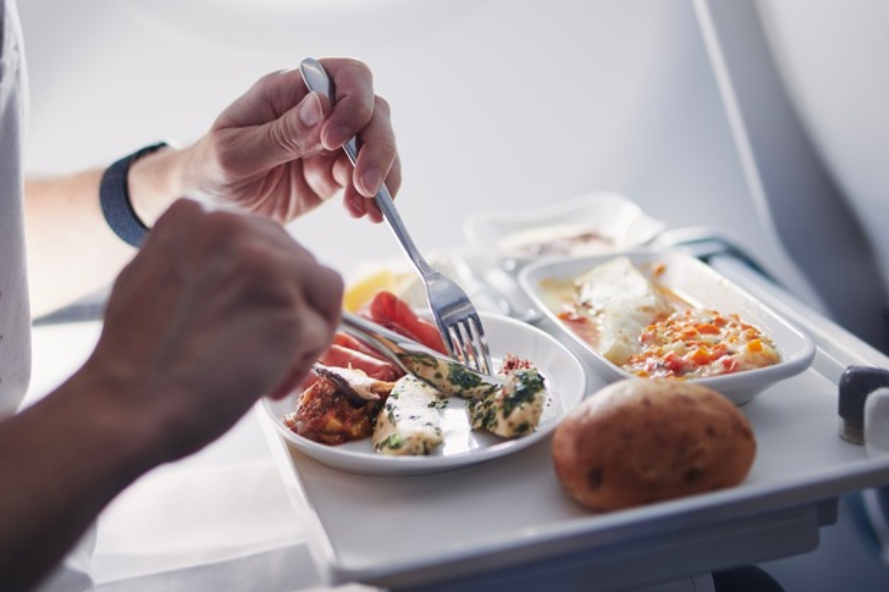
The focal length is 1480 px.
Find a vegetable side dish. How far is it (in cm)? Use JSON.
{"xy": [657, 326], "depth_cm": 79.8}
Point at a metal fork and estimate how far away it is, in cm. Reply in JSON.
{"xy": [434, 283], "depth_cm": 77.3}
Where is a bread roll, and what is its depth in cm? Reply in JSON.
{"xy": [650, 444], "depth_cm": 61.3}
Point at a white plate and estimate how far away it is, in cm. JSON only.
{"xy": [454, 414], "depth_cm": 71.3}
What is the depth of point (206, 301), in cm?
57.6
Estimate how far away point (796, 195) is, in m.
1.08
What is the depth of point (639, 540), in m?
0.62
